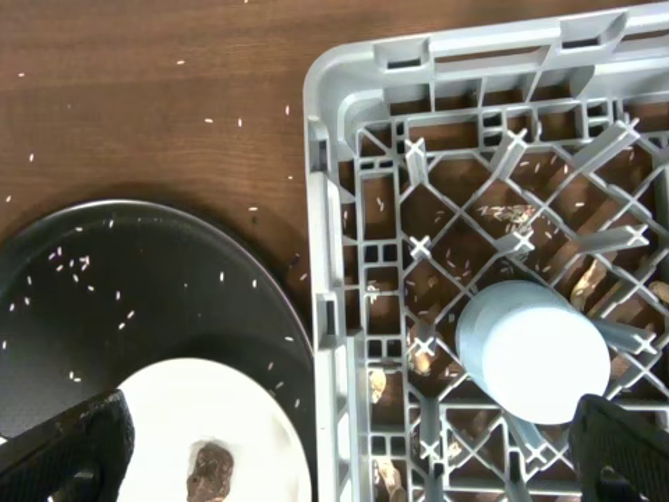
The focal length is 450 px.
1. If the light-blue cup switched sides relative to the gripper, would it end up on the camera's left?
yes
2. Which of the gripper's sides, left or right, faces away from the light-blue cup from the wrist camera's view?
left
